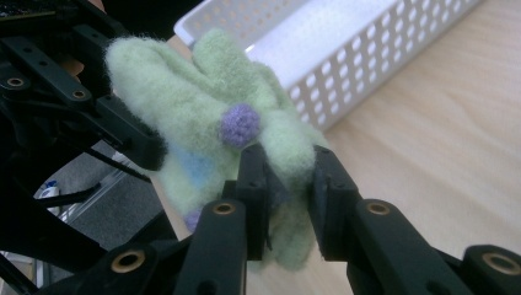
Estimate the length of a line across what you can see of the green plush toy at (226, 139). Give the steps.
Real size: about 7.1 cm
Edge pixels: (164, 188), (285, 94)
Apparent size = sqrt((285 - 164)^2 + (188 - 94)^2) = 153 px
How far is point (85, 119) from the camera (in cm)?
12.2
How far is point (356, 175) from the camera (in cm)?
21.6
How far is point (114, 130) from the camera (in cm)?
12.5
